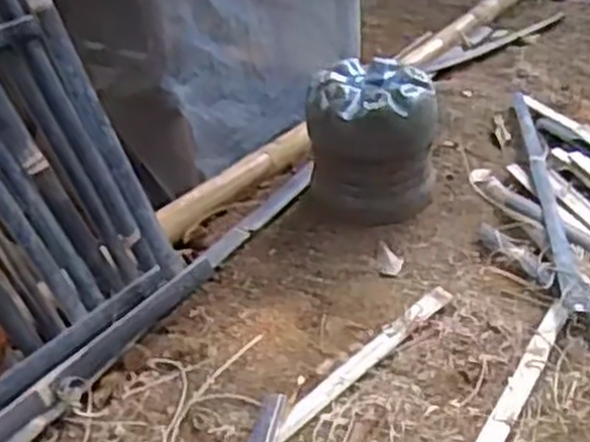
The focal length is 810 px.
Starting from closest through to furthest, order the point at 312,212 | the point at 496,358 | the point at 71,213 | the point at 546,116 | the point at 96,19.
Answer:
the point at 496,358, the point at 71,213, the point at 312,212, the point at 546,116, the point at 96,19

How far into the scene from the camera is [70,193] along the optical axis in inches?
53.62

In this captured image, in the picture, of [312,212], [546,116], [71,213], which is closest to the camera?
[71,213]

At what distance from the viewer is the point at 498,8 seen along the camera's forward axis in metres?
2.520

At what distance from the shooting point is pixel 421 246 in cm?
148.2

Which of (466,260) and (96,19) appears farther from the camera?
(96,19)

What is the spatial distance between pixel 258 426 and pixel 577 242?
0.647 meters

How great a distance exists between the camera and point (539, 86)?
2.049 meters

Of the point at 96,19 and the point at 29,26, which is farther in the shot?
the point at 96,19

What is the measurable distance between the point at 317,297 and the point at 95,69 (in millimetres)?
845

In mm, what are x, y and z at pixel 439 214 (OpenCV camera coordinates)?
(284, -13, 1567)

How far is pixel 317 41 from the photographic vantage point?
7.090 ft

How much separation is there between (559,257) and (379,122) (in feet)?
1.294

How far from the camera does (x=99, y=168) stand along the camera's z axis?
1365 millimetres

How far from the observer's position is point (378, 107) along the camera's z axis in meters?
1.440

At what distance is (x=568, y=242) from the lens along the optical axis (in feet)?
4.517

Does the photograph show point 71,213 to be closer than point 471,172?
Yes

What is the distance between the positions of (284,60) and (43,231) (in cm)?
98.8

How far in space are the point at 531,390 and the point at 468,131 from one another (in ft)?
2.689

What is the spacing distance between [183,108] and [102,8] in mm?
434

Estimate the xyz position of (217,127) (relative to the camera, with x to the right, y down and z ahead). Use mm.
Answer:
(-156, -193, 1786)

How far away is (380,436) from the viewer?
3.619 feet

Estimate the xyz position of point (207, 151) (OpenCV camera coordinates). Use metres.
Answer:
(-0.176, -0.141, 1.769)
